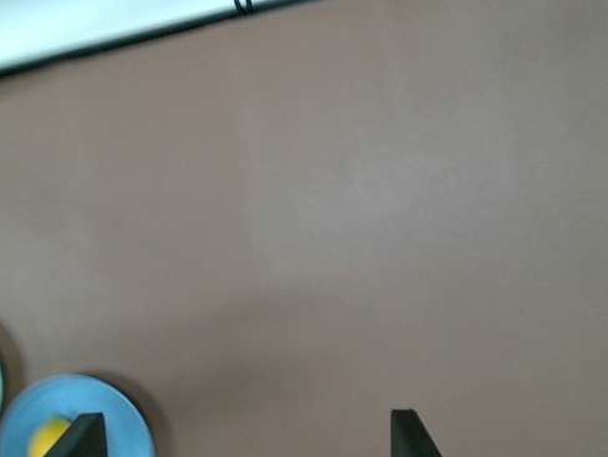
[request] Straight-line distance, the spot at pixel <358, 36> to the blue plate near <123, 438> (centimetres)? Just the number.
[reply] 59.7
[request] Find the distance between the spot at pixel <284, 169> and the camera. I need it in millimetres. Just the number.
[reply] 622
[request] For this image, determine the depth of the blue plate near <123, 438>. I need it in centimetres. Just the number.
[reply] 60.3
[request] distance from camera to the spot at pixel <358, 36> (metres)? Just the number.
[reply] 0.626
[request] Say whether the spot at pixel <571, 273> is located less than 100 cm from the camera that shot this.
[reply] Yep.
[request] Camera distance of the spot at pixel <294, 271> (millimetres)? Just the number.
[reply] 616
